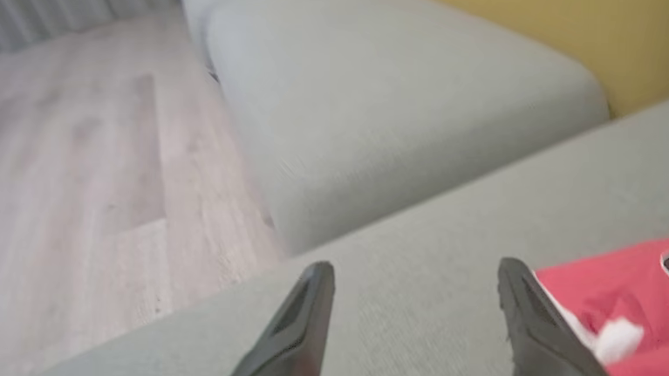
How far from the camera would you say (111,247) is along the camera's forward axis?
1151 millimetres

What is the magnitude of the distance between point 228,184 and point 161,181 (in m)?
0.23

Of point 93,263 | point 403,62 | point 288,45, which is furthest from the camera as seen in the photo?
point 93,263

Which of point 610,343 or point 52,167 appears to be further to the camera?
point 52,167

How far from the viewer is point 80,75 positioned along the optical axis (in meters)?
2.40

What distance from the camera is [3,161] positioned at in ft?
5.67

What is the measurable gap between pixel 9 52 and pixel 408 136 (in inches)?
135.05

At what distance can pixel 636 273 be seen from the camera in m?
0.24

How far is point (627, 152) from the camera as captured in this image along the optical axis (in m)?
0.42

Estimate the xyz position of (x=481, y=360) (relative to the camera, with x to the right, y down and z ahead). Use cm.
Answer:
(9.9, 11.7, 26.7)

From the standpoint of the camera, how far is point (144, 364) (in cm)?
36.1

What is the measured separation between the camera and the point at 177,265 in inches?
40.65

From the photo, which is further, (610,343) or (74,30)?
(74,30)

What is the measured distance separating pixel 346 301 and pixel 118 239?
0.99 m

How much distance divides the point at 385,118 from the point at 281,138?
0.533ft

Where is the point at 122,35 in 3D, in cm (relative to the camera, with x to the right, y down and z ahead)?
(-126.7, -91.8, 293.7)

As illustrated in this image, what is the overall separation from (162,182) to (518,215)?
1.18 meters

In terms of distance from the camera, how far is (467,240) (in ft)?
1.22

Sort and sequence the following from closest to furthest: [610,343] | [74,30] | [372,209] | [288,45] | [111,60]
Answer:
[610,343], [372,209], [288,45], [111,60], [74,30]

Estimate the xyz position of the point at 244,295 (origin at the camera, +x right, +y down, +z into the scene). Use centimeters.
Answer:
(-8.1, 9.8, 40.0)

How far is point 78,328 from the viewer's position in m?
0.94

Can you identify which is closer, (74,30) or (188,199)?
(188,199)

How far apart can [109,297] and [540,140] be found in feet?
3.09
